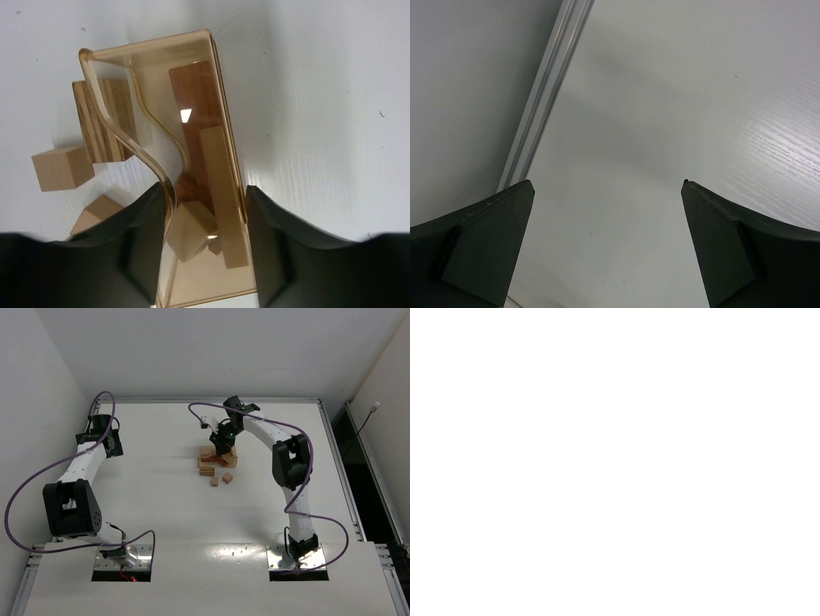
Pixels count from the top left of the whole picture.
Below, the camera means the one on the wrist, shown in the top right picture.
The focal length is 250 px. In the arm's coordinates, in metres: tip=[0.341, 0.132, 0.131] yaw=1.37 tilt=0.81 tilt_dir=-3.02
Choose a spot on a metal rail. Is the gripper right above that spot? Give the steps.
Metal rail: at (541, 96)
Where the gripper would land: (647, 159)
Offset right in the picture ≈ -0.135 m
Offset up in the picture ≈ 0.072 m
Picture right, in the arm's axes = (cos(yaw), sin(yaw)) = (cos(1.37), sin(1.37)) = (0.199, 0.980)
Picture up, in the arm's axes = (-sin(yaw), cos(yaw)) = (-0.980, 0.199)
Move = offset right * picture right + offset up * picture up = -0.135 * (0.199, 0.980) + 0.072 * (-0.980, 0.199) = (-0.097, -0.118) m
Goal = tip + move = (0.341, 0.132) + (-0.097, -0.118) = (0.244, 0.014) m
Length of the move = sqrt((-0.097)^2 + (-0.118)^2) = 0.153 m
Lined up (within 0.02 m)? 0.153 >= 0.02, so no
